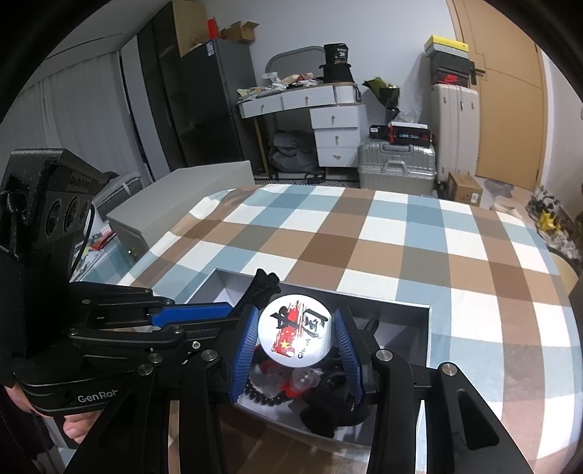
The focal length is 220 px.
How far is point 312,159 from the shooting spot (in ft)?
5.68

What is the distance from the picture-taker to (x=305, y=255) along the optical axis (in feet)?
0.96

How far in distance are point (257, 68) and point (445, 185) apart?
1961mm

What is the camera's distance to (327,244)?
30.4 cm

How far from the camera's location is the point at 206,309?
0.457 feet

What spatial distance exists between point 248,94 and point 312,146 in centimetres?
74.8

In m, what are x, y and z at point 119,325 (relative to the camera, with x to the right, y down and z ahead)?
(-0.119, 0.048, 0.109)

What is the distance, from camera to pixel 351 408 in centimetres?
11.6

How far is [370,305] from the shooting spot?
14.8 centimetres

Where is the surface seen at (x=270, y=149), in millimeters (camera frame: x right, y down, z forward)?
(-247, -941, 1867)

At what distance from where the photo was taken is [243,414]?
145 millimetres

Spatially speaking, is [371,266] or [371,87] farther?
[371,87]

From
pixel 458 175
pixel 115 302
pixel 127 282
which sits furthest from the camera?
pixel 458 175

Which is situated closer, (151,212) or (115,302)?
(115,302)

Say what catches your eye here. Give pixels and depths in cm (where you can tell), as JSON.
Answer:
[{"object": "wooden door", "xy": [507, 91]}, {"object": "badge", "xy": [295, 335], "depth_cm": 11.3}, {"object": "cluttered dresser", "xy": [325, 118], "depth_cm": 135.2}]

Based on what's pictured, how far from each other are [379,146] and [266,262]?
1158 millimetres

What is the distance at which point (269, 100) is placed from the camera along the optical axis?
1.40 m

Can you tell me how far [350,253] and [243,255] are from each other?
0.485 ft
